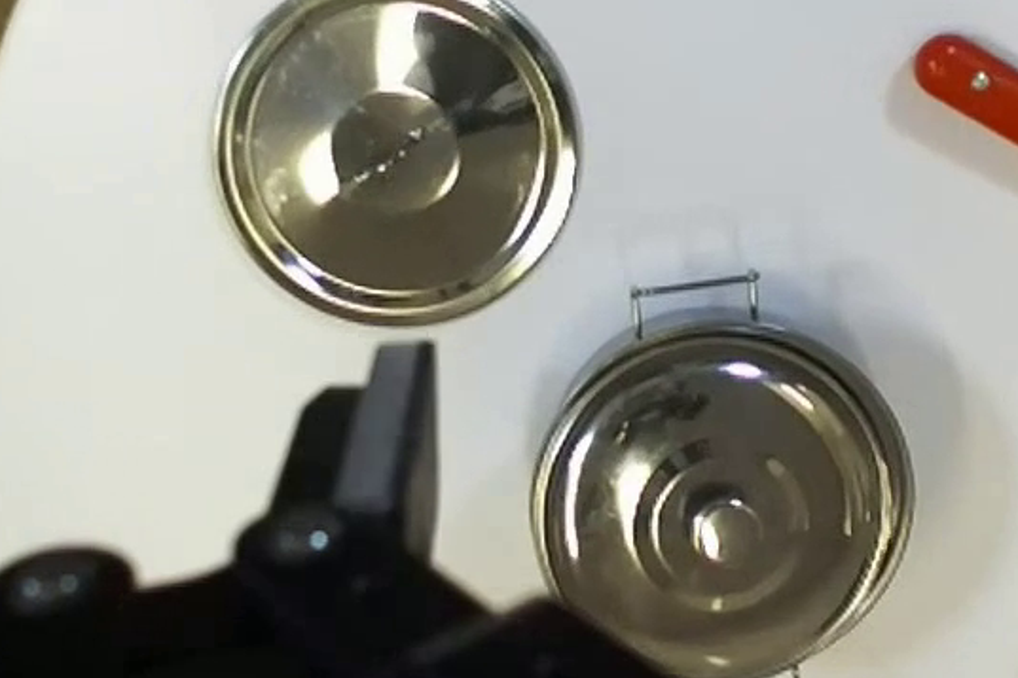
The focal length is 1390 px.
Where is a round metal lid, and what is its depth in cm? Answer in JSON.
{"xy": [721, 500], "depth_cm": 36.3}
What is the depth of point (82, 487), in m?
0.41
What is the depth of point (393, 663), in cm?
9.8
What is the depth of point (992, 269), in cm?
39.1
